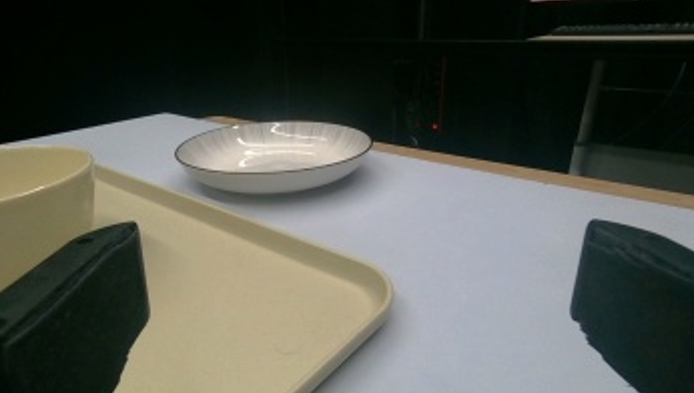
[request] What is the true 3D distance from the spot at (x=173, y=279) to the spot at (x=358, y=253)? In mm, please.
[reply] 111 millimeters
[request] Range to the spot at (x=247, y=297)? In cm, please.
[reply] 22.5 centimeters
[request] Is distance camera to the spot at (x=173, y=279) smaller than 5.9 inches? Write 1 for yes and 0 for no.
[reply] 0
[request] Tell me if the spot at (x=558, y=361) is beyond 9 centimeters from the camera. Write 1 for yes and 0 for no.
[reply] 1
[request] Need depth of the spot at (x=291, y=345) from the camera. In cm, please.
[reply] 19.3 centimeters
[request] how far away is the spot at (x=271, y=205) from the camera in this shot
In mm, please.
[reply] 346 millimeters
